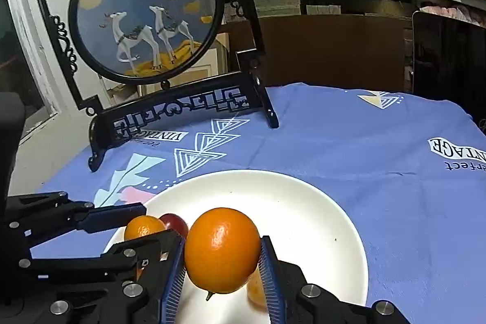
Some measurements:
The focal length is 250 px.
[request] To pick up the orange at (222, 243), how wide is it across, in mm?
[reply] 32 millimeters
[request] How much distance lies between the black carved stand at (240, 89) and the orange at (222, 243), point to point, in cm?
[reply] 43.4 centimeters
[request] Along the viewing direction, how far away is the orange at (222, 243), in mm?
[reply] 101 millimeters
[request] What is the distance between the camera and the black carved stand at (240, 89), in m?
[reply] 0.482 meters
